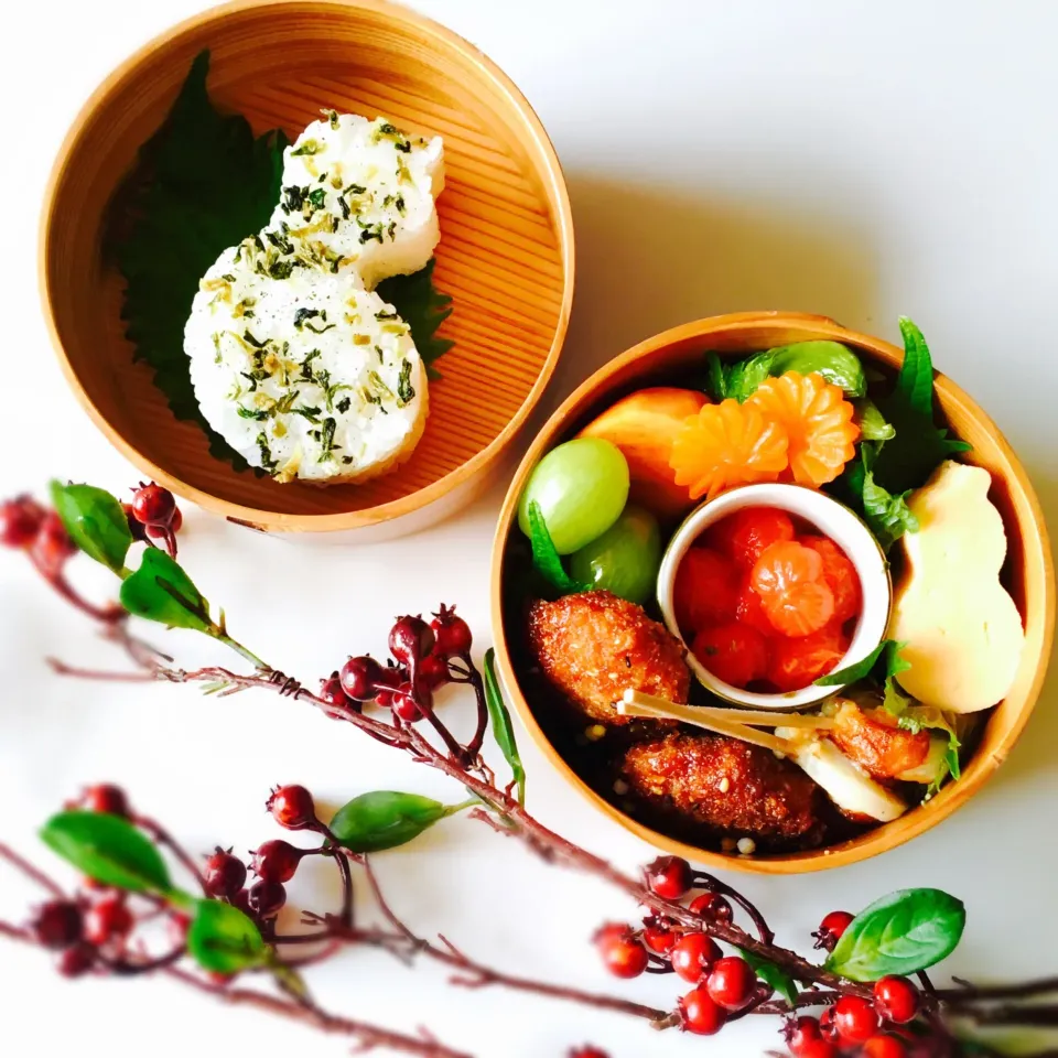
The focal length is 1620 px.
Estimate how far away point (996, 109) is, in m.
0.426
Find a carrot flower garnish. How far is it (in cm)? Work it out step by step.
Location: (727, 449)
Endpoints: (669, 462), (785, 436)
Span in the image = sqrt((785 - 669)^2 + (462 - 436)^2) = 119 px
True span: about 2.7 cm
Depth = focal length * true span / span in the image = 1620 * 2.7 / 119 = 36.8 cm
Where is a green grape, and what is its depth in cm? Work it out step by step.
Location: (576, 492)
Endpoints: (527, 536), (614, 444)
Span in the image = sqrt((614 - 527)^2 + (536 - 444)^2) = 127 px
True span: about 2.8 cm
Depth = focal length * true span / span in the image = 1620 * 2.8 / 127 = 35.7 cm
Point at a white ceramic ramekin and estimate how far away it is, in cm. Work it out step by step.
Location: (828, 527)
Endpoints: (665, 553), (892, 600)
Span in the image = sqrt((892 - 665)^2 + (600 - 553)^2) = 232 px
True span: about 5.2 cm
Depth = focal length * true span / span in the image = 1620 * 5.2 / 232 = 36.3 cm
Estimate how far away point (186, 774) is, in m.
0.409
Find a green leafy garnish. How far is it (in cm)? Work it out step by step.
Location: (207, 219)
Endpoints: (151, 140), (273, 467)
Span in the image = sqrt((273 - 151)^2 + (467 - 140)^2) = 349 px
True span: about 8.9 cm
Depth = focal length * true span / span in the image = 1620 * 8.9 / 349 = 41.3 cm
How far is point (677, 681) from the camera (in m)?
0.356
